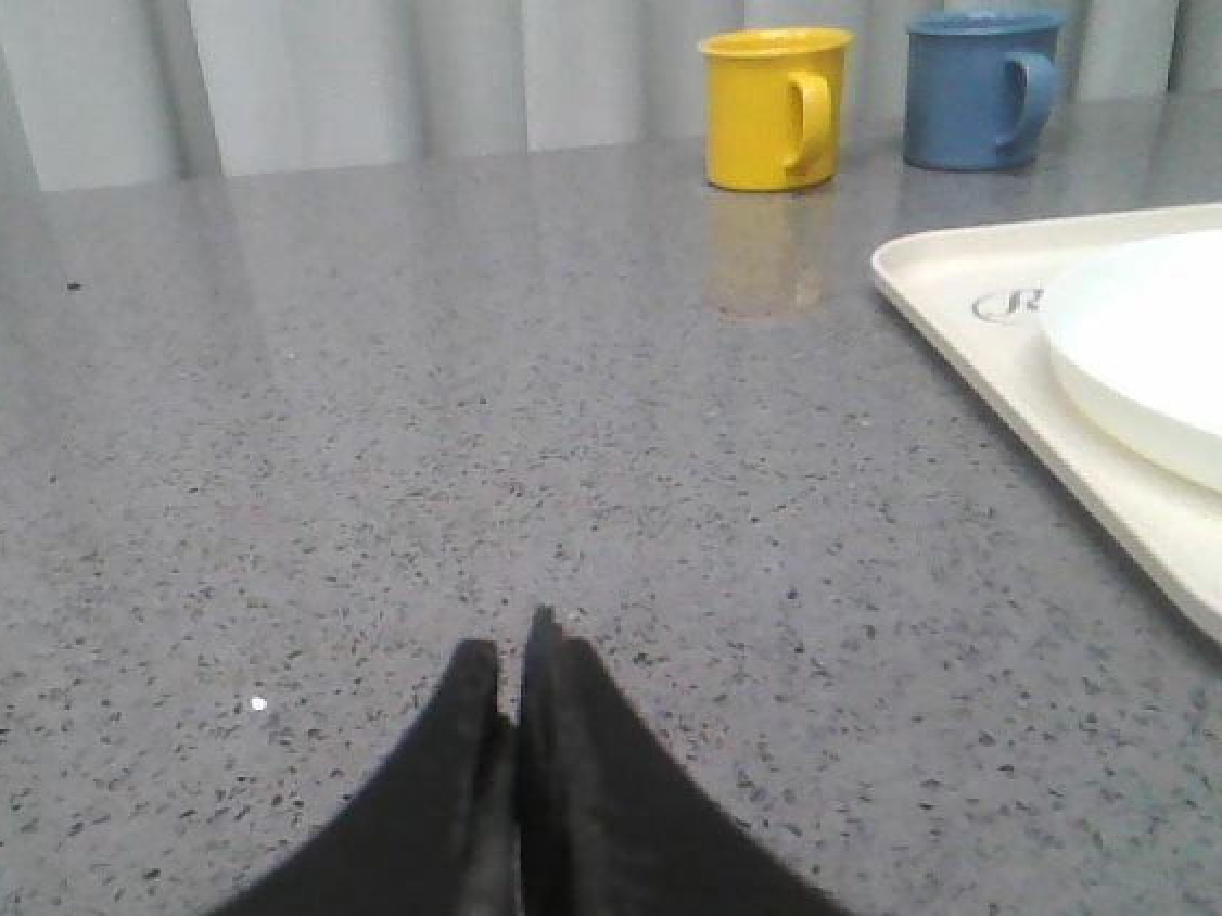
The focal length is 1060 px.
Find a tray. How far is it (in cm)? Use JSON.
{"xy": [969, 283], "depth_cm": 40.4}
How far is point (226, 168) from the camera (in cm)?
68.5
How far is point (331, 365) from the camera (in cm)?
38.9
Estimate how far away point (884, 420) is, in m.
0.31
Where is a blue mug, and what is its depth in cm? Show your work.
Position in the image: (984, 77)
Edges: (909, 87), (1056, 90)
Size in the image = √((1056 - 909)² + (90 - 87)²) = 147 px
True size ≈ 7.3 cm
Distance from the camera = focal length × true size / size in the image = 1060 × 7.3 / 147 = 52.6 cm
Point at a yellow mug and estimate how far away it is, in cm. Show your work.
Position in the image: (775, 81)
Edges: (708, 111), (839, 106)
Size in the image = √((839 - 708)² + (111 - 106)²) = 131 px
True size ≈ 6.6 cm
Distance from the camera = focal length × true size / size in the image = 1060 × 6.6 / 131 = 53.4 cm
